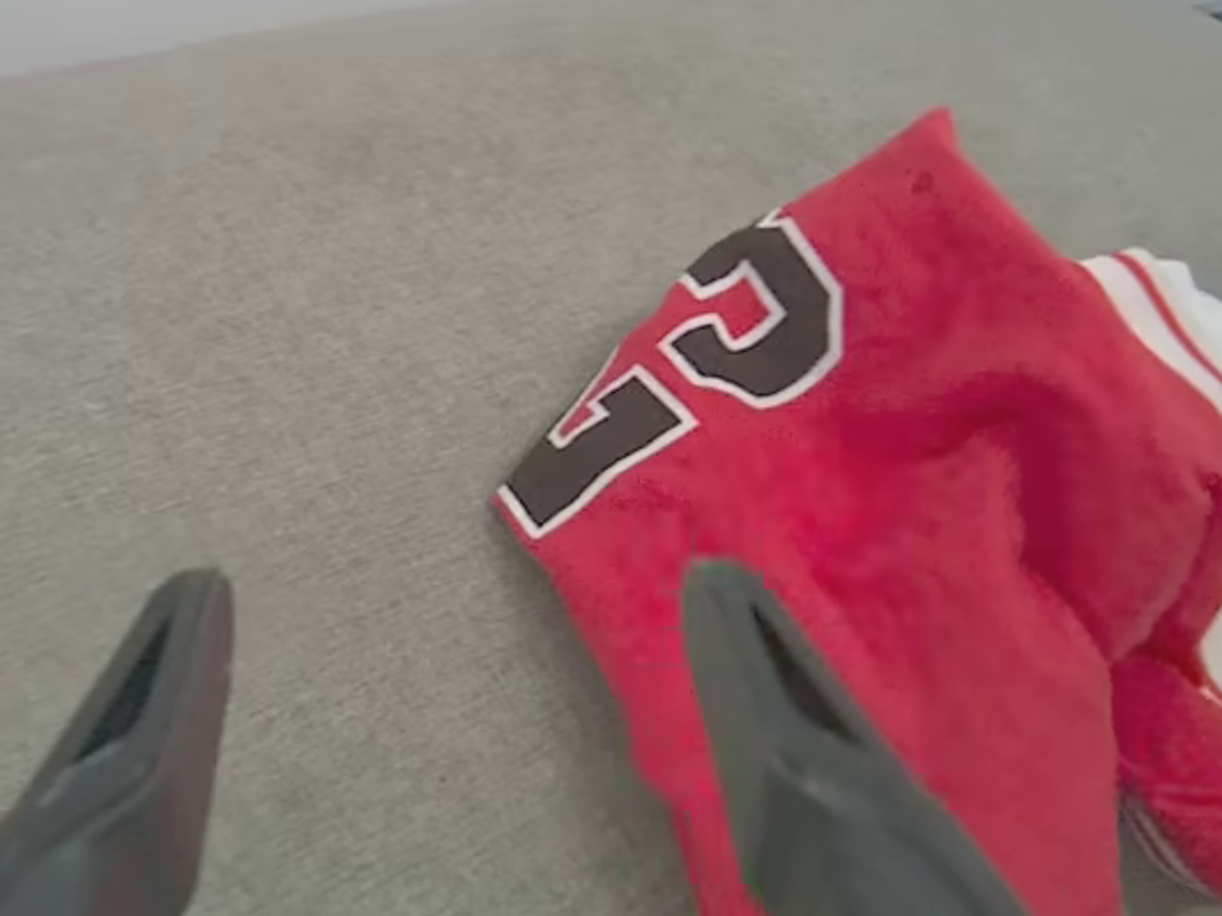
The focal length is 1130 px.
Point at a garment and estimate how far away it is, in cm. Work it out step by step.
Position in the image: (923, 417)
Endpoints: (748, 225), (1115, 834)
Size in the image = √((1115 - 748)² + (834 - 225)²) = 711 px
Real size ≈ 15.0 cm
Depth = focal length × real size / size in the image = 1130 × 15.0 / 711 = 23.8 cm
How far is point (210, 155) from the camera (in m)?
0.363
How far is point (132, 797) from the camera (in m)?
0.075
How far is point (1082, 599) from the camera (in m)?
0.233
